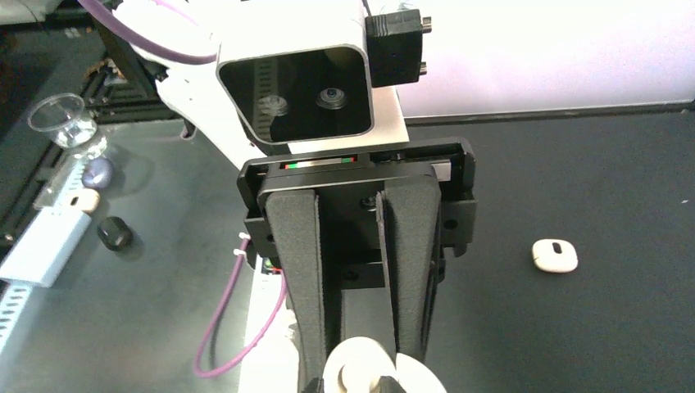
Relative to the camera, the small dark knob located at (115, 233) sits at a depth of 0.536 metres.
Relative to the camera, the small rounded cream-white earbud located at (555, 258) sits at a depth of 0.472 metres.
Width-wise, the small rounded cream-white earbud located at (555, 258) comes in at 0.056 metres.
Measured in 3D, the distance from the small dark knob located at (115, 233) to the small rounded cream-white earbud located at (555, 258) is 0.636 metres.
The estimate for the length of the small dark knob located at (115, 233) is 0.058 metres.
